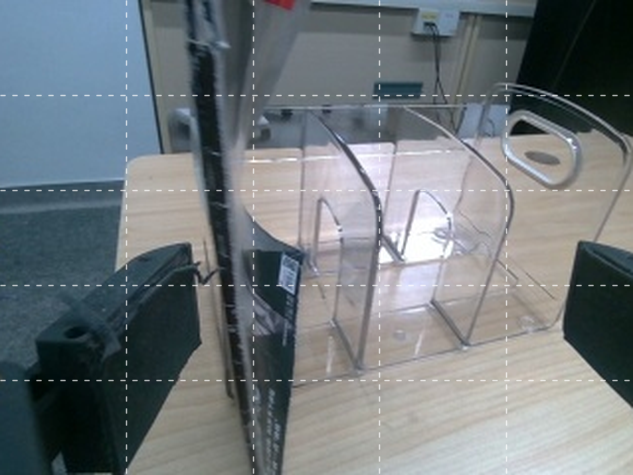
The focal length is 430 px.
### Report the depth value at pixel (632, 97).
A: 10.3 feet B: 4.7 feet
B: 4.7 feet

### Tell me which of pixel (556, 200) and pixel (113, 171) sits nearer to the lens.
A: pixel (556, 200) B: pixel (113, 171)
A: pixel (556, 200)

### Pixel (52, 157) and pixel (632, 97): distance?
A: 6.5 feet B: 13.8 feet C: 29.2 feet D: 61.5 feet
A: 6.5 feet

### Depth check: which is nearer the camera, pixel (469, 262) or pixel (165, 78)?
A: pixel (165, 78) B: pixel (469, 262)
B: pixel (469, 262)

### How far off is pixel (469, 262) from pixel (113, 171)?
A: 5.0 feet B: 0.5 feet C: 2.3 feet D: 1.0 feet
A: 5.0 feet

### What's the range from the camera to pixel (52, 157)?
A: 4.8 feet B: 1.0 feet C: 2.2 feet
A: 4.8 feet

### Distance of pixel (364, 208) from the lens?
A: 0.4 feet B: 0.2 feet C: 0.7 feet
C: 0.7 feet

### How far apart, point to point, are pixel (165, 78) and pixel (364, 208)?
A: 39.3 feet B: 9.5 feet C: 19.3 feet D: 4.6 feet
D: 4.6 feet

